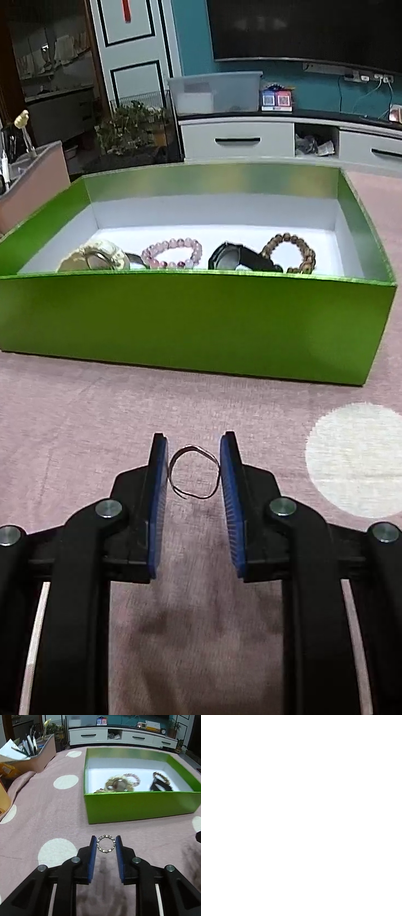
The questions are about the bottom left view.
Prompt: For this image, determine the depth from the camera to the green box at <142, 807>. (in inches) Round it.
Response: Roughly 7 in from the viewpoint.

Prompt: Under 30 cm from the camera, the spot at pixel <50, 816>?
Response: yes

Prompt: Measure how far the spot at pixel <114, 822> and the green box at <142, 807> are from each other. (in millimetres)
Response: About 59 mm.

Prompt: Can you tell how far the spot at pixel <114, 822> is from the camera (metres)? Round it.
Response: Depth: 0.21 m.

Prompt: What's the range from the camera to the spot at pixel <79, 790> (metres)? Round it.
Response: The spot at pixel <79, 790> sits about 0.27 m away.

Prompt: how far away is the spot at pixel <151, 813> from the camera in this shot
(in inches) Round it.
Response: About 8 in.

